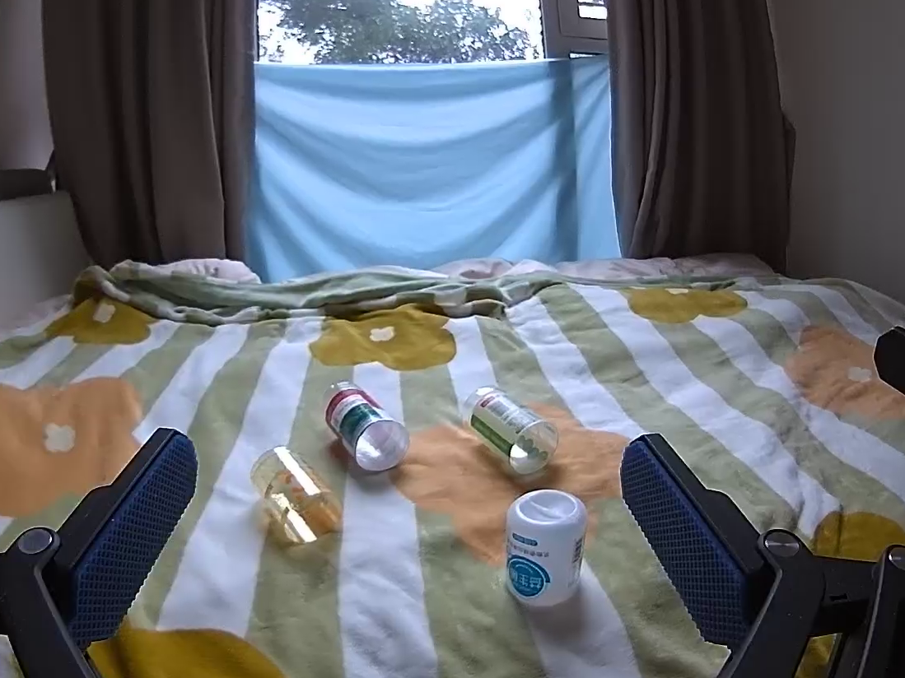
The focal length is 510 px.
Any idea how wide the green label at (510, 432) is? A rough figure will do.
0.06 m

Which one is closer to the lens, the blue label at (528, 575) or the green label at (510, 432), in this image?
the blue label

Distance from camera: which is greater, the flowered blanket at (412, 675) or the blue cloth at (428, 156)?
the blue cloth

